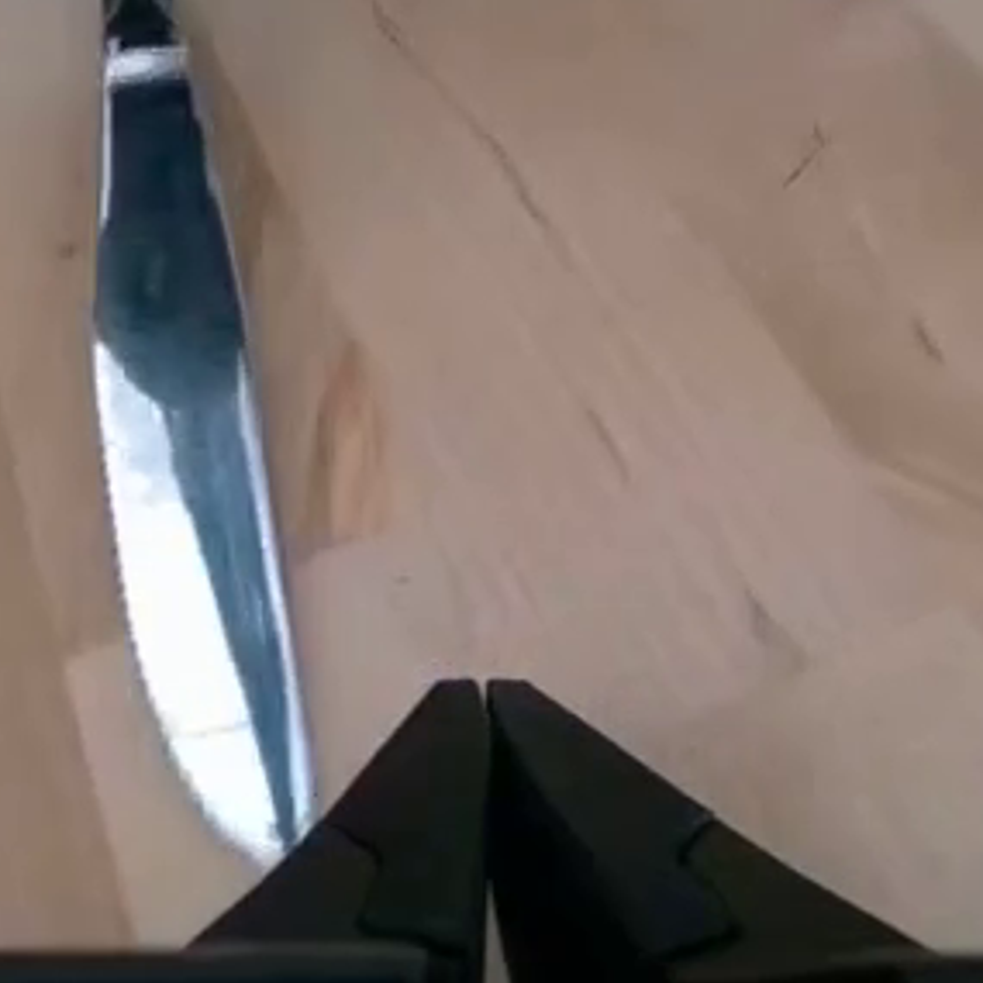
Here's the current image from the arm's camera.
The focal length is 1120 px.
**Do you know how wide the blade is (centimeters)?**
The width across the blade works out to 1.9 centimeters.

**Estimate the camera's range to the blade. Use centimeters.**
From where the picture was taken, the blade is about 13.8 centimeters away.

